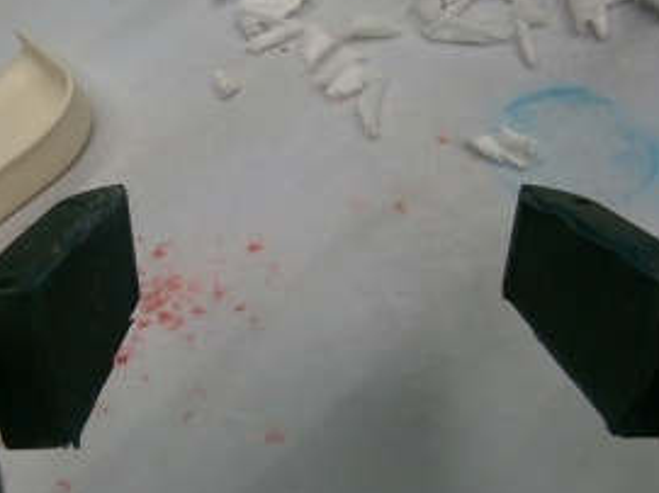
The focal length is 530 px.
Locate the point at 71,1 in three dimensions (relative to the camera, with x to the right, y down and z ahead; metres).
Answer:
(-0.142, -0.136, 0.282)

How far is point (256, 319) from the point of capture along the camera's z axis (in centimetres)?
14.8

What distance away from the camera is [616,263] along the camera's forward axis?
8.4 centimetres

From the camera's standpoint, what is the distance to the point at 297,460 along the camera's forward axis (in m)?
0.12

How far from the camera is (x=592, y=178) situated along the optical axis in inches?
6.02

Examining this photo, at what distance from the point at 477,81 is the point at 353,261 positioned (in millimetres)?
80

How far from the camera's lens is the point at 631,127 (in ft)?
0.53

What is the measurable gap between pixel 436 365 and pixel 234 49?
160 mm

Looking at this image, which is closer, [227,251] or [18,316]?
[18,316]

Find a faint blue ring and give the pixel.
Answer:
(589, 132)

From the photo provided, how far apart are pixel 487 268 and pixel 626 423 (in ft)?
0.21

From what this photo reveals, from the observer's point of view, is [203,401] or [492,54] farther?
[492,54]

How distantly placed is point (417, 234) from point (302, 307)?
0.04 metres

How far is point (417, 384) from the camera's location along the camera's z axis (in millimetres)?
129

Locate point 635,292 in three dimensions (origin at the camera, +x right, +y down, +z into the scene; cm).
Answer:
(4.5, 0.7, 8.1)

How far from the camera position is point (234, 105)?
0.663 feet

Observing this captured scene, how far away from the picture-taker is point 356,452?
0.12 meters
